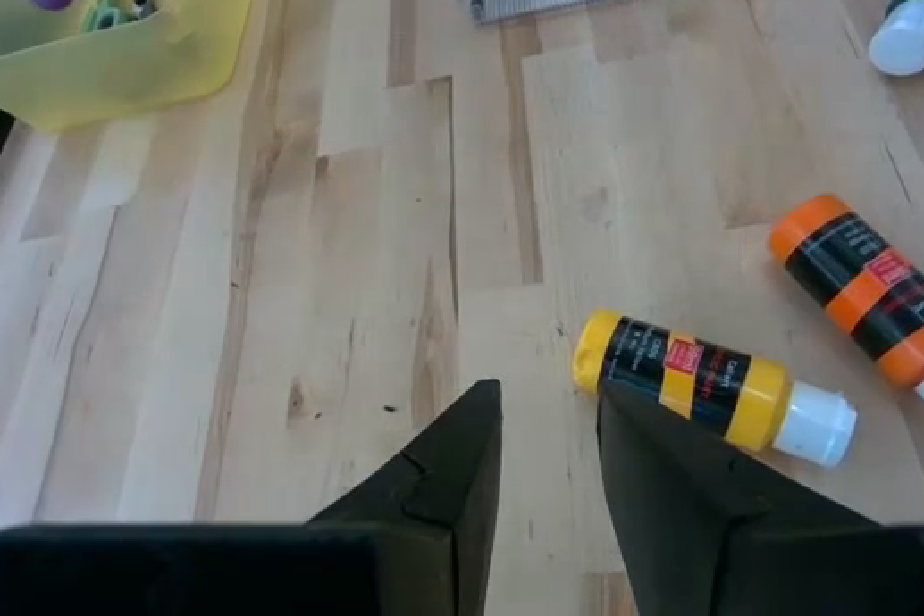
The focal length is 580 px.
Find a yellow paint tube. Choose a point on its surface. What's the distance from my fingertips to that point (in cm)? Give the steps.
Where the fingertips would meet: at (552, 401), depth: about 11.0 cm
Yellow paint tube: at (721, 386), depth: about 20.6 cm
Ahead = object depth - fingertip depth = 20.6 - 11.0 = 9.6 cm
Right of the fingertips: about 6.9 cm
Down from the fingertips: about 1.2 cm
Distance = sqrt(ahead^2 + right^2 + down^2) = sqrt(9.6^2 + 6.9^2 + 1.2^2) = 11.9 cm
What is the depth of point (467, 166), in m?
0.32
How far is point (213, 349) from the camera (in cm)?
30.7
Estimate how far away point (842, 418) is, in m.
0.20
